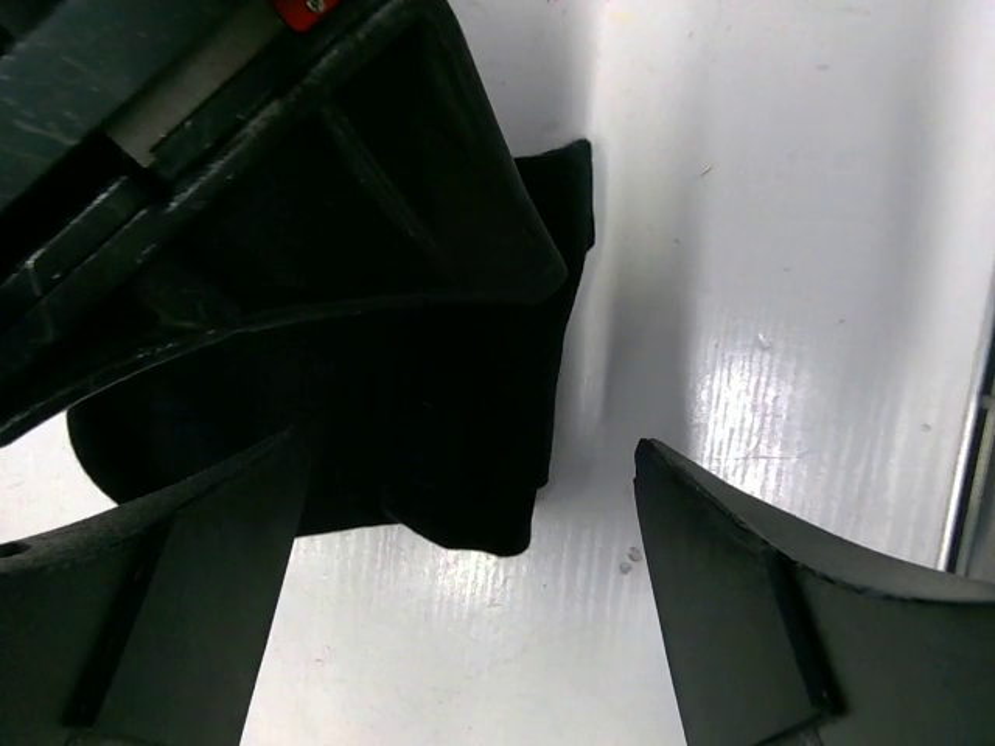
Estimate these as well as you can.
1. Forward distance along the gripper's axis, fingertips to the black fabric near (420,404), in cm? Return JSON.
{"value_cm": 3.0}
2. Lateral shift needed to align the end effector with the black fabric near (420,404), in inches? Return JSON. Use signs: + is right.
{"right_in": -0.7}
